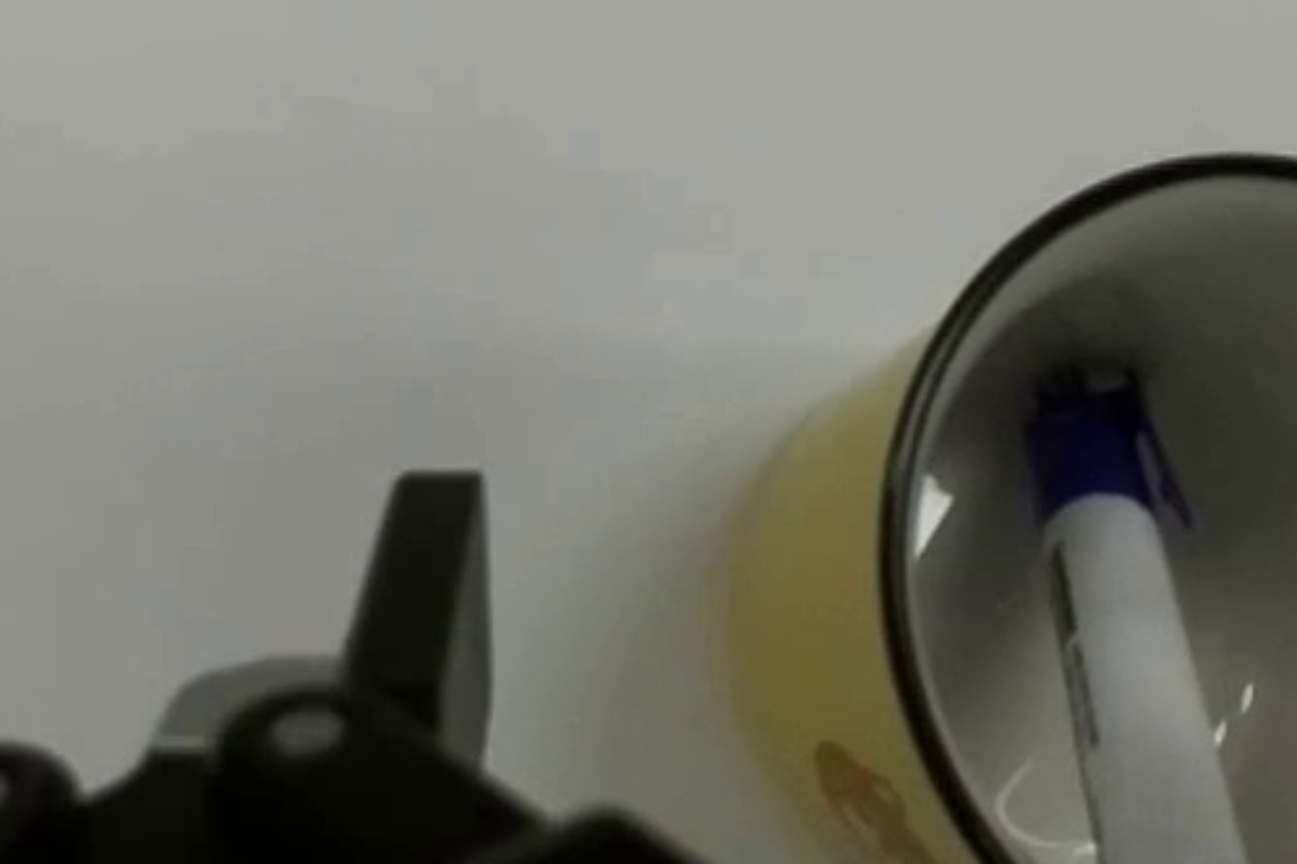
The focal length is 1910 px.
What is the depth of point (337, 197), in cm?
27.8
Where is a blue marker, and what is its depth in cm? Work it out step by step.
Pixel: (1149, 706)
Opposite edges: (1065, 683), (1193, 660)
Size in pixels = √((1193 - 1065)² + (683 - 660)²) = 130 px
True size ≈ 1.4 cm
Depth = focal length × true size / size in pixels = 1910 × 1.4 / 130 = 20.6 cm
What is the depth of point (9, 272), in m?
0.27
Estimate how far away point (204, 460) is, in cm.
26.6
